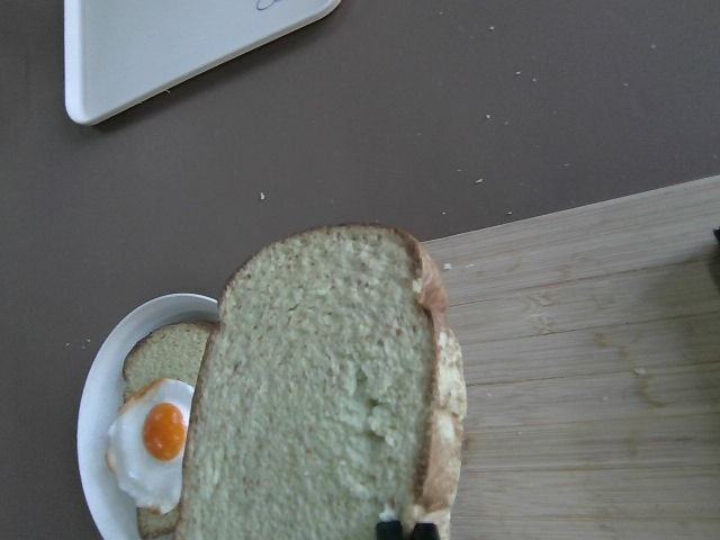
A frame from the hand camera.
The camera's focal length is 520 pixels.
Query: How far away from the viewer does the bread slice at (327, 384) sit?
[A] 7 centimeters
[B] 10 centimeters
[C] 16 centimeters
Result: [C]
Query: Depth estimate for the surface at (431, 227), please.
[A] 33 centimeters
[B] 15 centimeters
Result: [A]
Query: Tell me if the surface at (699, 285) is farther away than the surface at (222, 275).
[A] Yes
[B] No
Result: [B]
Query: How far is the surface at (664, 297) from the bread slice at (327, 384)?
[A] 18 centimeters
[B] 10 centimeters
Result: [A]
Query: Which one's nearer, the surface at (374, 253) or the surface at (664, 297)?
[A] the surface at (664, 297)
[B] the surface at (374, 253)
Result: [B]
